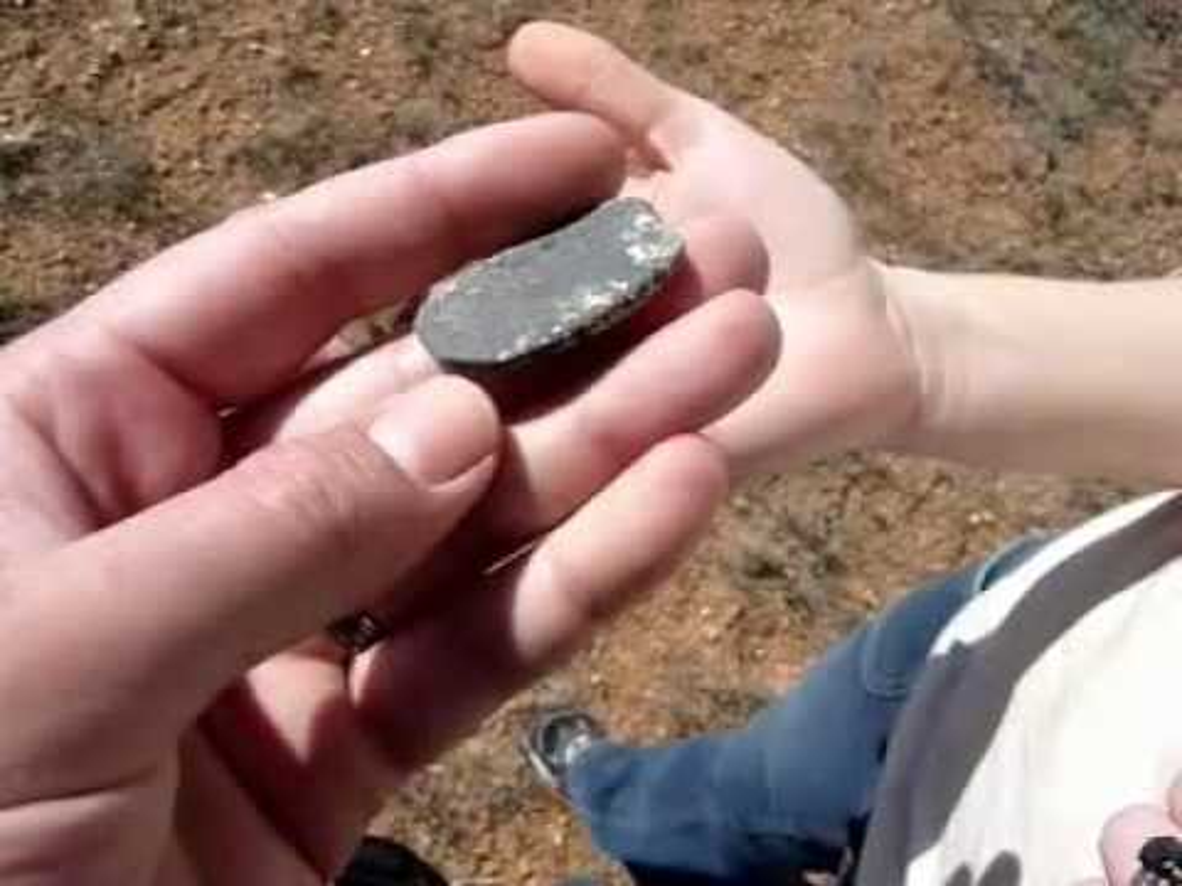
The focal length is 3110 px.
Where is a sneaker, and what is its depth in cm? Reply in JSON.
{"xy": [560, 744], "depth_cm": 288.6}
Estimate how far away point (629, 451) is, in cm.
200.5
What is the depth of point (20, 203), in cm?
316.1
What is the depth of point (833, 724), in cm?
238.2
